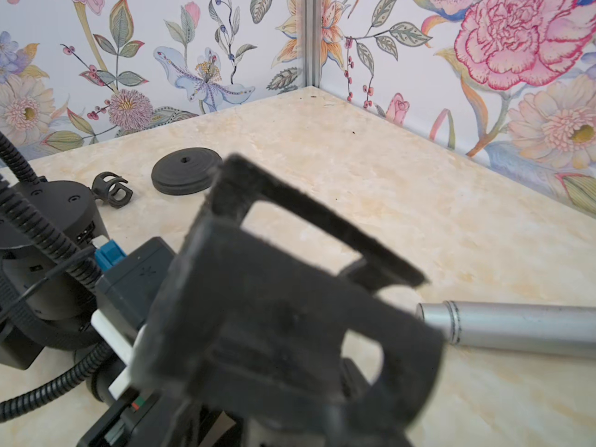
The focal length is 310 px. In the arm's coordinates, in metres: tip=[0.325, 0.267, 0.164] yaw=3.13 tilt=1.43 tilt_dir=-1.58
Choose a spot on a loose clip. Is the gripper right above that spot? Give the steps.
Loose clip: at (112, 187)
Spot straight below the gripper: (269, 380)
Error right in the image ≈ -0.242 m
Error up in the image ≈ 0.345 m
Image right, in the arm's axes = (cos(yaw), sin(yaw)) = (cos(3.13), sin(3.13)) = (-1.000, 0.012)
Image up, in the arm's axes = (-sin(yaw), cos(yaw)) = (-0.012, -1.000)
Move = error right × image right + error up × image up = -0.242 × (-1.000, 0.012) + 0.345 × (-0.012, -1.000) = (0.238, -0.348) m
New position = tip + move = (0.325, 0.267) + (0.238, -0.348) = (0.563, -0.081) m
Distance to move = √(0.238² + (-0.348)²) = 0.422 m
Lined up (within 0.02 m)? 0.422 ≥ 0.02, so no
